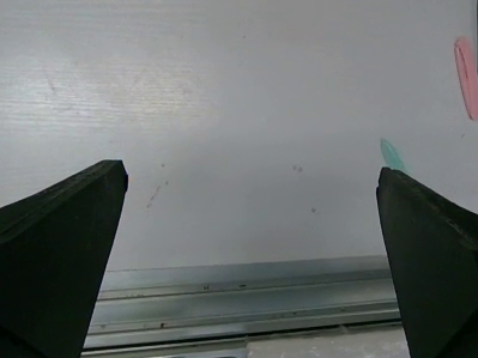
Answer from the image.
Operator: Assuming x increases rightward, does the pink stick located at (467, 78) have a larger x-coordinate than the image's centre pixel?
Robot: Yes.
Operator: To push the teal stick located at (393, 155) closer to the pink stick located at (467, 78), which way in the camera image should the gripper shove it, right or left?
Robot: Right.
Operator: Would you agree or disagree that, from the camera's view, the teal stick located at (393, 155) is not on the gripper's left?
Robot: Agree.
